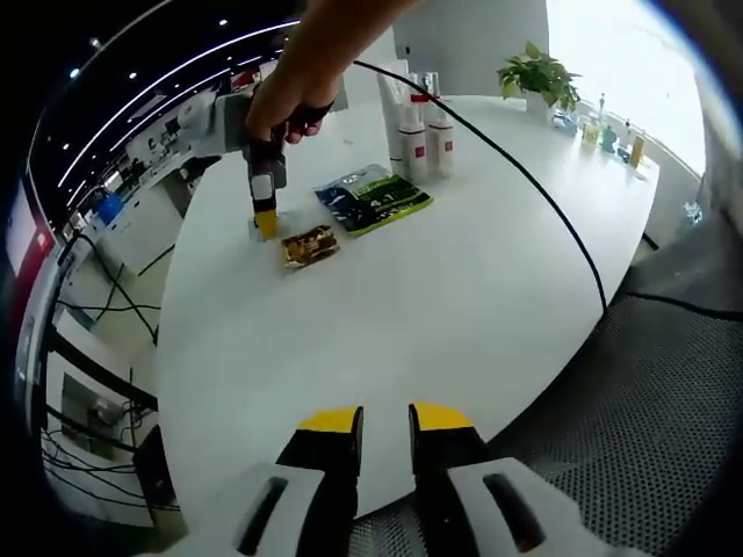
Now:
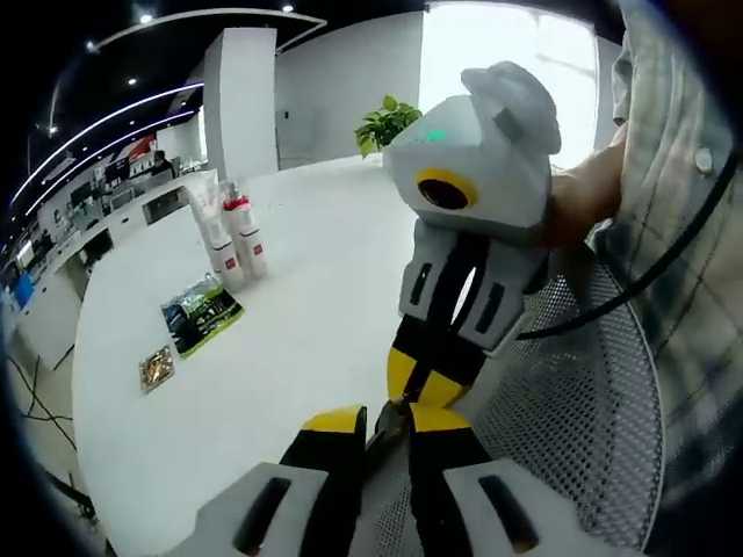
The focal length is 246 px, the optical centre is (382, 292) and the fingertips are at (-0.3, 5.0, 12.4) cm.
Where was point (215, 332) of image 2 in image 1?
[397, 216]
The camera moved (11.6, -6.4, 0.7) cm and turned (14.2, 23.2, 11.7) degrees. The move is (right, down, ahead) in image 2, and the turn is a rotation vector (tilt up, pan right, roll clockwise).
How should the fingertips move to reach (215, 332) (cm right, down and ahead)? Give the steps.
In image 1: (397, 216)
Lens distortion: too large to triangulate
Estimated depth ≈ 26.8 cm
Right of the camera ≈ -22.3 cm
Down from the camera ≈ 5.3 cm
From the fingertips = (right, down, depth) - fingertips = (-22.3, 5.3, 26.8) - (-0.3, 5.0, 12.4) = (-22.0, 0.3, 14.4) cm
Between the fingers? no
